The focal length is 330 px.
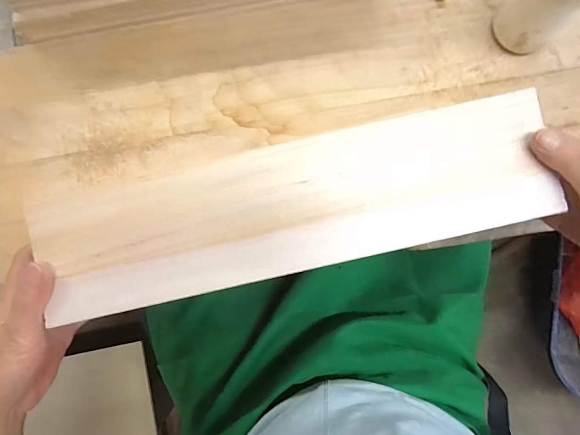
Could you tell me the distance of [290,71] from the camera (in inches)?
14.26

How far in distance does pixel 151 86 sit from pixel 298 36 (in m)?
0.168

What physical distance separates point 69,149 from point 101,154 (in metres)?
0.037

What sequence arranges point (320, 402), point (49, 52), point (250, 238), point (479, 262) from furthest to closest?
point (479, 262) > point (49, 52) > point (320, 402) > point (250, 238)

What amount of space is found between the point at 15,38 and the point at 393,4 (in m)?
0.426

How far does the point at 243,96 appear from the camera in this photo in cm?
35.8

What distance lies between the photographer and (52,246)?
0.240 m

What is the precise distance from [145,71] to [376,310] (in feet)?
1.300

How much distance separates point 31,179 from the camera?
33.7 centimetres

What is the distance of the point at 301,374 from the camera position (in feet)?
1.159

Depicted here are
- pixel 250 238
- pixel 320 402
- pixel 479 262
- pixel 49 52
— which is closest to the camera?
pixel 250 238

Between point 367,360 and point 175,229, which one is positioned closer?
point 175,229

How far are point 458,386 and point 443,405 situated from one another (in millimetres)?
31

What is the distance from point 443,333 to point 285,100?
32.0 centimetres

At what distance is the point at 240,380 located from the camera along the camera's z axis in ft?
1.221

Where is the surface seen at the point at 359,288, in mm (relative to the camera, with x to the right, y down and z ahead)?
(93, 96, 447)

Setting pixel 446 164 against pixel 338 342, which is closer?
pixel 446 164

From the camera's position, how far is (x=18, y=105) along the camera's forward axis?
35.5 centimetres

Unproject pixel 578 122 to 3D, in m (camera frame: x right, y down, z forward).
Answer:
(0.305, -0.100, 0.359)

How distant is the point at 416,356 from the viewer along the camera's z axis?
370 millimetres

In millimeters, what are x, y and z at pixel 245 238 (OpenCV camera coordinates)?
(-32, 16, 241)

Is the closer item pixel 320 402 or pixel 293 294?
pixel 320 402

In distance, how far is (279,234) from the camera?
0.243 metres
